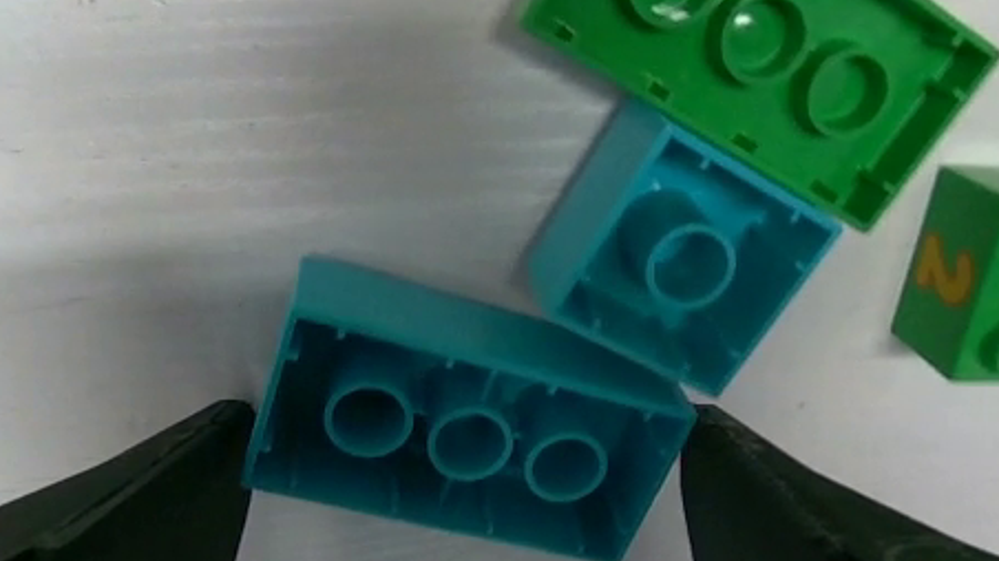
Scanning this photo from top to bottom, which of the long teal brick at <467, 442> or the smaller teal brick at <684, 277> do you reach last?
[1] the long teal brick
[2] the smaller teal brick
[1] the long teal brick
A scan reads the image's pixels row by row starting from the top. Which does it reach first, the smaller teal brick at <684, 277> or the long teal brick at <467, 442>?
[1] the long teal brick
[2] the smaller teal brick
[2] the smaller teal brick
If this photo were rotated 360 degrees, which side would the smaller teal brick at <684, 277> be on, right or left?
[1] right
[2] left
[1] right
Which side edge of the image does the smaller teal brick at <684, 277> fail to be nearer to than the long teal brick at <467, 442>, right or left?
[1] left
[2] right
[1] left
